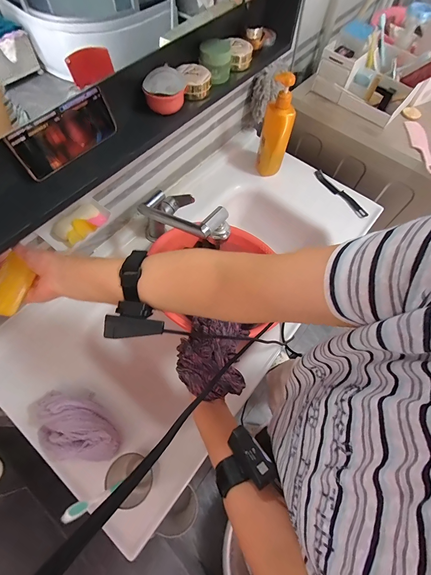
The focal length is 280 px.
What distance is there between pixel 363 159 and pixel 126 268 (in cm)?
82.5

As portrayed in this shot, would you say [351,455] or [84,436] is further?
[84,436]

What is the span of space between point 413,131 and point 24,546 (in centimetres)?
138.1

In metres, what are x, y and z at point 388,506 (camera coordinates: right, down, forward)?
(0.123, 0.156, 0.200)

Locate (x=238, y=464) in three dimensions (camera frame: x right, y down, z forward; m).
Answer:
(0.031, 0.245, 0.388)

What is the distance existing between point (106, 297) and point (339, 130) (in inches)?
33.28

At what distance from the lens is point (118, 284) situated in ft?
1.16

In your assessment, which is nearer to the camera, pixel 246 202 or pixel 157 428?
pixel 157 428

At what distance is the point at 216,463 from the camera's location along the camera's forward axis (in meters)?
0.40

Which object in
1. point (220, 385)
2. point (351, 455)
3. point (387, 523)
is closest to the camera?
point (387, 523)

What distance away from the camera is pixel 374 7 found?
1142 millimetres

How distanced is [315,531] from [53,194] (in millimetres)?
684

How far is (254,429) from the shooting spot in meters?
1.36

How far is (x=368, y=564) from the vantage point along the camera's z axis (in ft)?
0.64

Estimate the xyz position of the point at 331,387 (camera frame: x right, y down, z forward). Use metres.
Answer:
(0.118, 0.102, 0.287)

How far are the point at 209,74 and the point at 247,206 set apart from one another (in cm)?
40.9

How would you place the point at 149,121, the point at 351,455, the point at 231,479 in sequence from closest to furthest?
the point at 351,455 → the point at 231,479 → the point at 149,121

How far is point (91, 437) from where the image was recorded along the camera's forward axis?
496 millimetres

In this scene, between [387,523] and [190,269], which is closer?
[387,523]

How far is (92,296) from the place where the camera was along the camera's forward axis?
1.227 feet

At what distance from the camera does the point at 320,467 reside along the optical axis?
0.26m

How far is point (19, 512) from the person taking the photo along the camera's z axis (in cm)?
64.2

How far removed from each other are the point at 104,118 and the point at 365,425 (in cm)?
56.4
